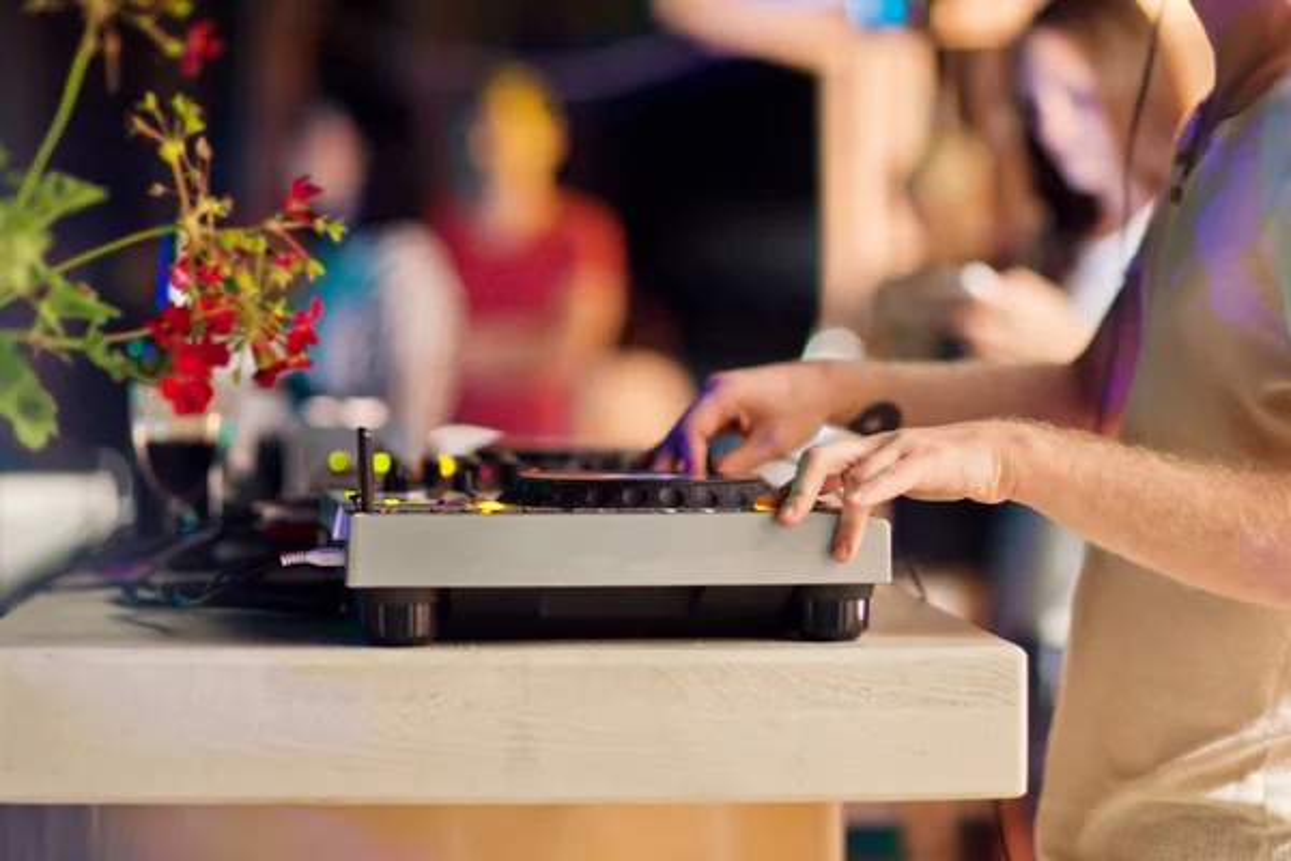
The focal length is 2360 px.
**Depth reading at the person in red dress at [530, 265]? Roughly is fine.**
That's 4.9 m.

